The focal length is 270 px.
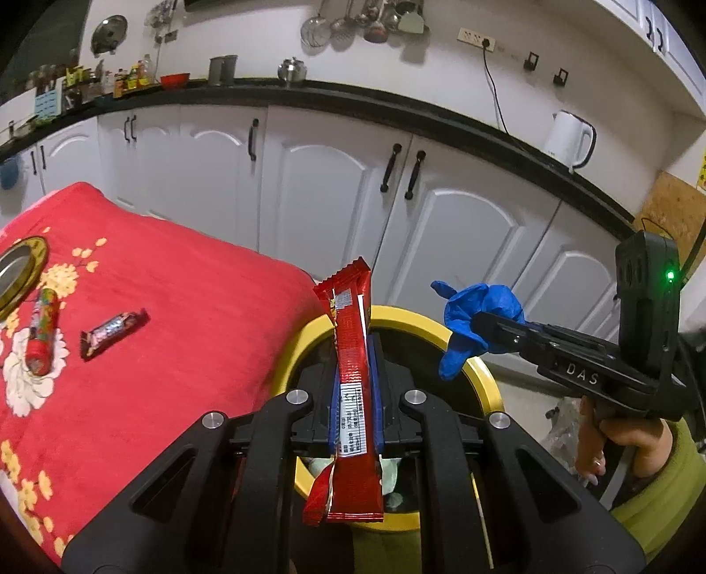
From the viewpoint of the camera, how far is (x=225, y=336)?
0.695ft

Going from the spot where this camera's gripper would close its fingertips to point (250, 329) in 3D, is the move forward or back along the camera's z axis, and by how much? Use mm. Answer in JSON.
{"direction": "forward", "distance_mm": 96}

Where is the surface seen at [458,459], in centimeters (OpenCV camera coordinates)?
(2.5, 4.2, 5.1)

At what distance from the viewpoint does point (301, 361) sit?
11.29 inches

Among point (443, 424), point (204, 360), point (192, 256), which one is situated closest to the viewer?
point (443, 424)

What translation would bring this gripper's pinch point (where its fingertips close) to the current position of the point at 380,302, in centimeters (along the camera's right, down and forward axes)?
(8.5, 3.3, 72.6)

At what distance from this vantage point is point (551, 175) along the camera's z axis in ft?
1.491

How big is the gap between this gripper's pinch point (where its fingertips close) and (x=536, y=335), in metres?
0.116

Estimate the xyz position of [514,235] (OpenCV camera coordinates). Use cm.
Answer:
(40.4, -11.4, 58.8)

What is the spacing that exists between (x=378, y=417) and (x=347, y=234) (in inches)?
27.58

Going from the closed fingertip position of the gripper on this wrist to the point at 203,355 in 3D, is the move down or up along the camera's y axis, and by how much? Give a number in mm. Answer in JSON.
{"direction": "down", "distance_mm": 25}

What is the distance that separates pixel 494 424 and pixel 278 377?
220 millimetres

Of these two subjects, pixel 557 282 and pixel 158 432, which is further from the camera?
pixel 557 282

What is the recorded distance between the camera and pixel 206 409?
0.527ft

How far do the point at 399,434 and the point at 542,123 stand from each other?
123.3cm

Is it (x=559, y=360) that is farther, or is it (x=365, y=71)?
(x=365, y=71)

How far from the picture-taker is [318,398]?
0.265 feet

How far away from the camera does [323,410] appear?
0.247 ft

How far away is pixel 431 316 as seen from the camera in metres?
0.821

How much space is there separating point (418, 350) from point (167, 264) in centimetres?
33.9

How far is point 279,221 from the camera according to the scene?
0.800 m

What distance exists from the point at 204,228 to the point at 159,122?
483 millimetres

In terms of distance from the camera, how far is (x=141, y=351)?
0.173 metres

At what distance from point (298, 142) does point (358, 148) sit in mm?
166

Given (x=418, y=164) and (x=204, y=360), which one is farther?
(x=418, y=164)

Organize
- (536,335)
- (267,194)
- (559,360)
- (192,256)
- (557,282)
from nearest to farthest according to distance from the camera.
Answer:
(559,360), (536,335), (192,256), (557,282), (267,194)

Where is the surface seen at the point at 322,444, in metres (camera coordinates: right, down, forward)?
(-0.008, 0.044, 0.064)
